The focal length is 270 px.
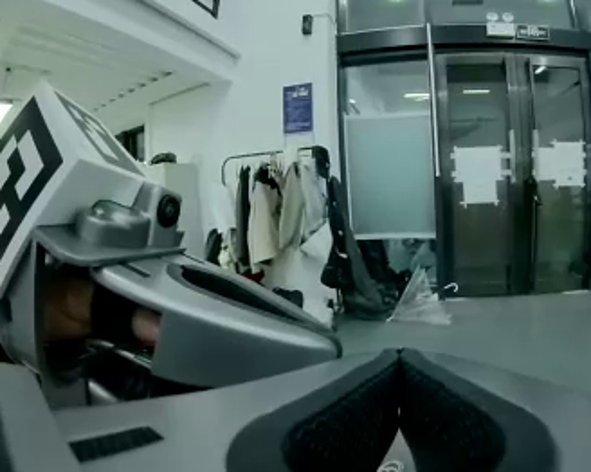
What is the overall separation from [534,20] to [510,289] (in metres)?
2.833

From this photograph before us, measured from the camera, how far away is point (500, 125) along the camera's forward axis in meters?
1.879

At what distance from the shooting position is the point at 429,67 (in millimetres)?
2069

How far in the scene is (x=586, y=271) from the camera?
167.6 cm

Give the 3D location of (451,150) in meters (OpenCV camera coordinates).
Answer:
(1.399, -0.805, 2.143)

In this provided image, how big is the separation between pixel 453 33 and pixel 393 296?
2.646m

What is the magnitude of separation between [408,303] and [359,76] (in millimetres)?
2291

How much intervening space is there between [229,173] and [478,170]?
237.9cm

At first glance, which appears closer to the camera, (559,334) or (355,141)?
(559,334)

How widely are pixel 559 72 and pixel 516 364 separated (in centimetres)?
268.9

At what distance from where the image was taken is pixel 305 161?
2.183 m

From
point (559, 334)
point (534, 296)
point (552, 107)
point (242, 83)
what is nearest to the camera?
point (559, 334)

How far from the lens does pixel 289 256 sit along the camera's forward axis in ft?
7.581

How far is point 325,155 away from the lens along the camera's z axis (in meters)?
2.190

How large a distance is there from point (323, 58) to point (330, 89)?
0.975ft

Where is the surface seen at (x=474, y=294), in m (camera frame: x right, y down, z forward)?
(1.731, 0.632, 2.283)

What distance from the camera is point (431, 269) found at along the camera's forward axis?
2514mm

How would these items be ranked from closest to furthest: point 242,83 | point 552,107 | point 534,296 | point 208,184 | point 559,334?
point 559,334 → point 552,107 → point 534,296 → point 242,83 → point 208,184

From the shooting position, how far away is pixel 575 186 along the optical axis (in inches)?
63.46

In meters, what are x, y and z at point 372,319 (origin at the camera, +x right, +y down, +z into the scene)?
(0.651, 0.765, 2.346)

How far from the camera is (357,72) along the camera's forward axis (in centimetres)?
246.3

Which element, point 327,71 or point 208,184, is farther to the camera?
point 208,184

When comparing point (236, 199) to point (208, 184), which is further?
point (208, 184)
